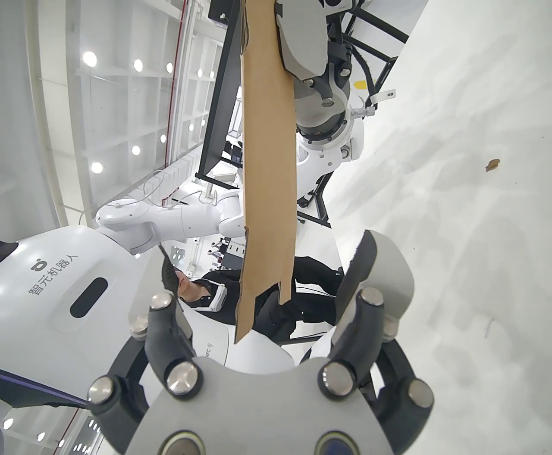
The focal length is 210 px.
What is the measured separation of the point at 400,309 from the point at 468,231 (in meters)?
0.189

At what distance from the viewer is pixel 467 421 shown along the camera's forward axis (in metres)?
0.141

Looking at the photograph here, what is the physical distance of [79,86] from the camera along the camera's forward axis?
9.246 feet

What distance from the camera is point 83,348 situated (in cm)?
28.0

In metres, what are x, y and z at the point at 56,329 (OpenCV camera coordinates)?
(-0.282, 0.132, 0.264)

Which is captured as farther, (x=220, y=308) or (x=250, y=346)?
(x=220, y=308)

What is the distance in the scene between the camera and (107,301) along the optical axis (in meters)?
0.328

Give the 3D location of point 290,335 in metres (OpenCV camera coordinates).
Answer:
(0.103, 0.481, 0.940)

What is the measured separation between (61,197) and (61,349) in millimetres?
4346

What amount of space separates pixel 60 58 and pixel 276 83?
422.8 centimetres

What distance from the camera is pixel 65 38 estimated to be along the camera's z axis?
2336 mm

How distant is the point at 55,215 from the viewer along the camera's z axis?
3.170m

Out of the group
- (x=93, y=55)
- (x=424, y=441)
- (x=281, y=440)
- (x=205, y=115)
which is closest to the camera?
(x=281, y=440)

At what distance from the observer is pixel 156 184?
472.2 centimetres

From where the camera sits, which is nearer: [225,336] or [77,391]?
[77,391]

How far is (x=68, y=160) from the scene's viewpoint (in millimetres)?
3046

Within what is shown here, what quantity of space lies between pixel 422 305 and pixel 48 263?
0.496m

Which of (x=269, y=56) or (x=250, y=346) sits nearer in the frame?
(x=269, y=56)

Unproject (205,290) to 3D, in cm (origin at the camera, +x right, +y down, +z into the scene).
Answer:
(-28.2, 27.9, 95.0)

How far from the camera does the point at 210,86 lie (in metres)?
5.157

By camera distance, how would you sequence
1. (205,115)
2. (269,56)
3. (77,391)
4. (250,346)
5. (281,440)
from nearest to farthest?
1. (281,440)
2. (269,56)
3. (77,391)
4. (250,346)
5. (205,115)

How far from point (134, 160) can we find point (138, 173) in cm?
32.5

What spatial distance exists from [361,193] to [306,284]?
0.661 metres
